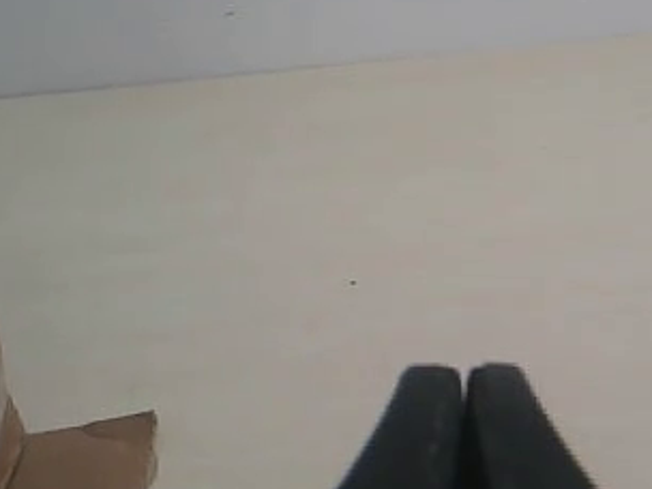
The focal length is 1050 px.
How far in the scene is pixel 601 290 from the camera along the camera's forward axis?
469mm

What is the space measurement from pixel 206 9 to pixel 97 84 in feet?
0.314

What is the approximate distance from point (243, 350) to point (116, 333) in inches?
2.48

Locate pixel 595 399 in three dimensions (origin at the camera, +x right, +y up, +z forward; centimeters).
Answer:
(10.5, -6.1, 41.2)

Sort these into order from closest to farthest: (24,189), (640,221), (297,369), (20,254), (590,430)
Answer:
(590,430) → (297,369) → (640,221) → (20,254) → (24,189)

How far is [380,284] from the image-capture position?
498mm

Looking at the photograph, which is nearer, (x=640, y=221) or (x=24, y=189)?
(x=640, y=221)

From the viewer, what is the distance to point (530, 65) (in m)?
0.676

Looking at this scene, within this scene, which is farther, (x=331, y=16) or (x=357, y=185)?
(x=331, y=16)

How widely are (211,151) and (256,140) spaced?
0.088 ft

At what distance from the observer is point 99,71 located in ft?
2.394

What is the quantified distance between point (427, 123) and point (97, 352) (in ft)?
0.801

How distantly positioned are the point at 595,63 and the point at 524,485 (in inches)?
24.14

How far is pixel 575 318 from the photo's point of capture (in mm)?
455

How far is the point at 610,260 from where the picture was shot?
48.6 centimetres

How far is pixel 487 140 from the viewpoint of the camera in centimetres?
59.9

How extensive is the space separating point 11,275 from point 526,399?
0.479 m

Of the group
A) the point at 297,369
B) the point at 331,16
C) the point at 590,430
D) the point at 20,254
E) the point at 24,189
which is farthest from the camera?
the point at 331,16

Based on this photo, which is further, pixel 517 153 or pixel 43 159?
pixel 43 159

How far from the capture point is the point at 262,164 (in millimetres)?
615

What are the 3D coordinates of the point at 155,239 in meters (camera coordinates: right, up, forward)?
(-0.087, 0.003, 0.562)

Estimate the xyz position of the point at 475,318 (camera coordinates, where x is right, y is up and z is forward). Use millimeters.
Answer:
(66, -33, 466)

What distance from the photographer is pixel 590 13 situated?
68.4 cm
